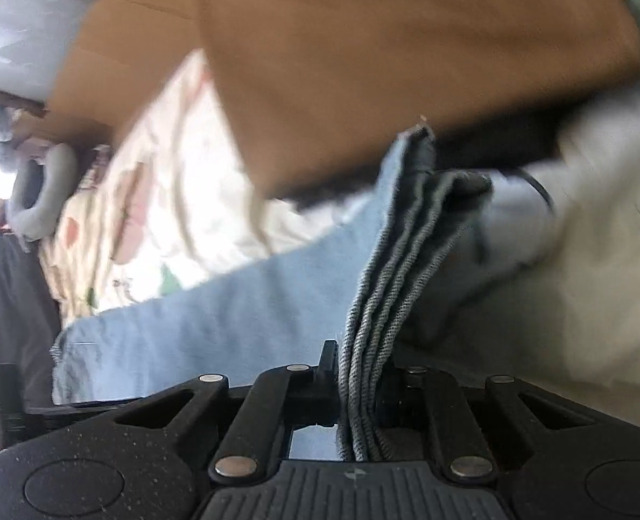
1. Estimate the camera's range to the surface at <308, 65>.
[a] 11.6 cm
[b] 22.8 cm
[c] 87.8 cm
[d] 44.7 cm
b
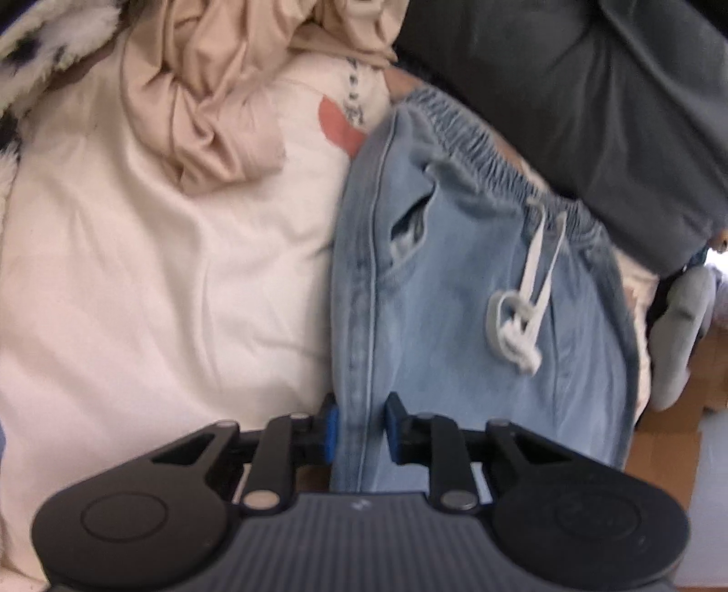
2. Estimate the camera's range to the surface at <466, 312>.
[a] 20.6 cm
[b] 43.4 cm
a
